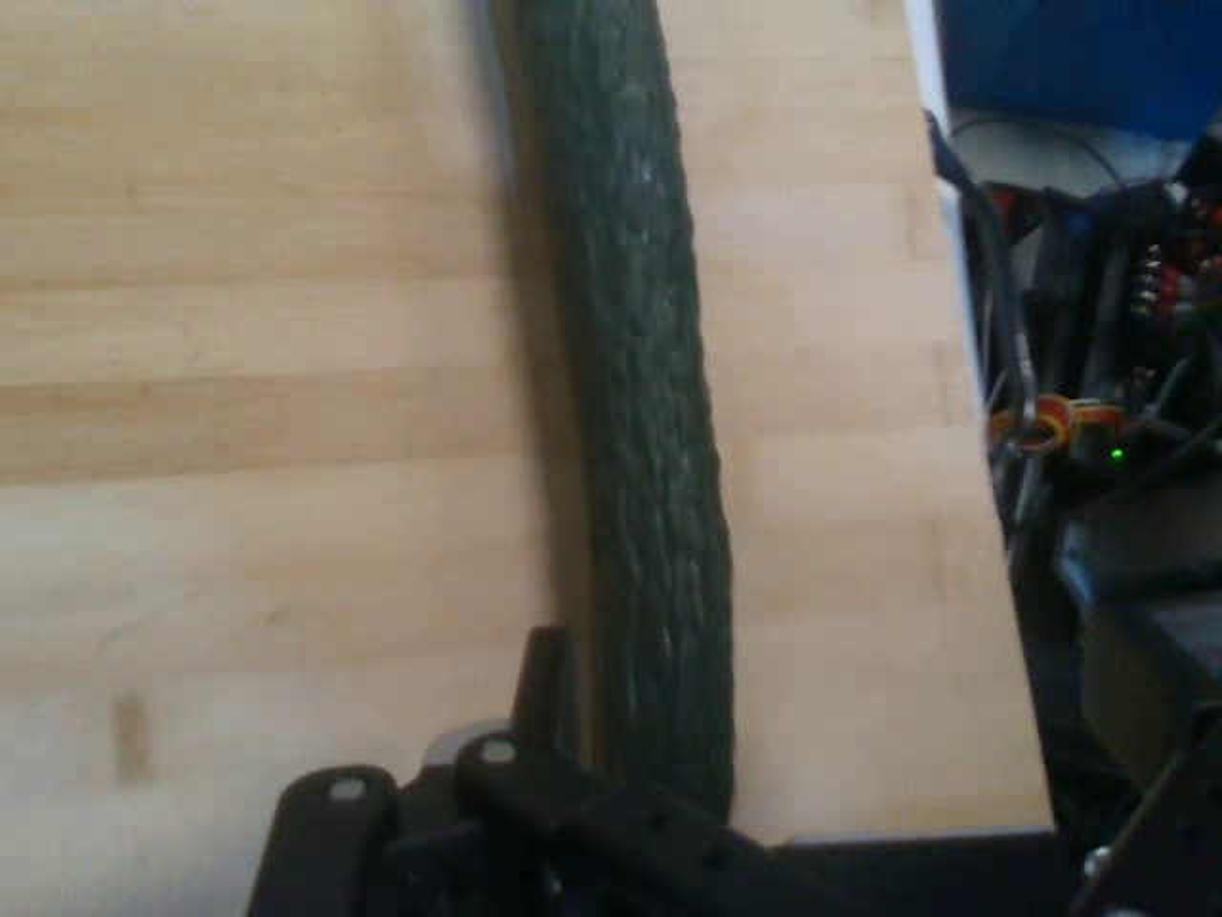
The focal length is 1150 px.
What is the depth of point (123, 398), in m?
0.284
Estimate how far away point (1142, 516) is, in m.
0.632
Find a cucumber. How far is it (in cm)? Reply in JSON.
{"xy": [596, 67], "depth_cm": 29.2}
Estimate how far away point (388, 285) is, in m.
0.304
